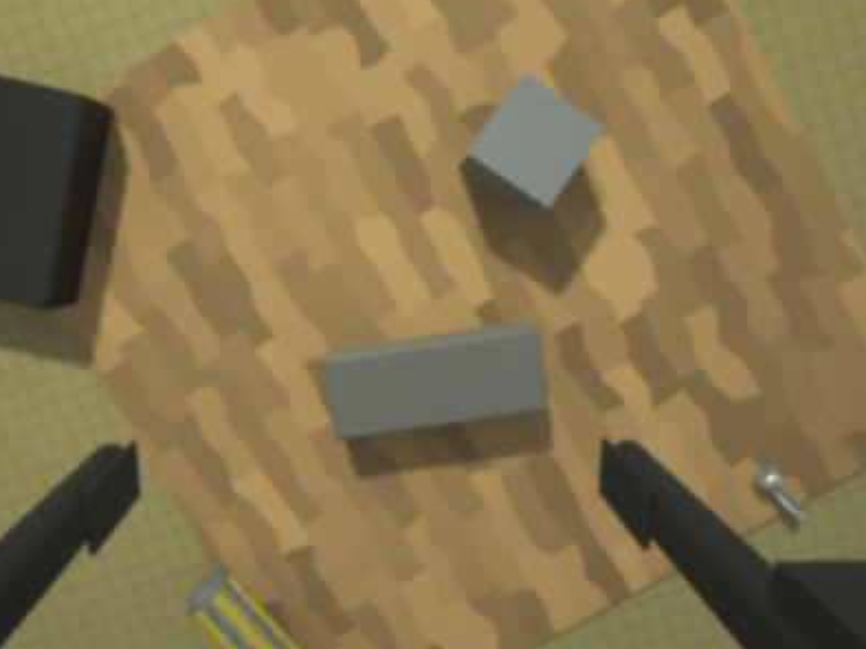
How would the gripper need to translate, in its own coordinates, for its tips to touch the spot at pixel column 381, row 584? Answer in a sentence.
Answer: Using the gripper's own axes, the move from the fingertips to the spot at pixel column 381, row 584 is 0.5 cm to the right, 10.3 cm down and 10.9 cm forward.
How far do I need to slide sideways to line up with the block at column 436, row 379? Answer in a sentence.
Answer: Relative to the jaws, the side-to-side position of the block at column 436, row 379 is 2.5 cm to the right.
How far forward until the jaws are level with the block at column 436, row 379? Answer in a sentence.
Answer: Along the gripper's pointing direction, the block at column 436, row 379 lies ahead of the fingertips by 9.4 cm.
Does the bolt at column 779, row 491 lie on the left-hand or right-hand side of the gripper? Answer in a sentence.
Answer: To center on the bolt at column 779, row 491, the arm must translate right.
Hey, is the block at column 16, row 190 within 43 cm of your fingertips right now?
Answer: Yes
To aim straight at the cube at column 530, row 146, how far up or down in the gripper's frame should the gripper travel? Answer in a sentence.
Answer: Relative to where the jaws point in the wrist view, the cube at column 530, row 146 is 7.7 cm up.
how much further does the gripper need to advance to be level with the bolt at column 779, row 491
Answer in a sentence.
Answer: Measured along the approach axis, the fingertips are short of the bolt at column 779, row 491 by 10.2 cm.
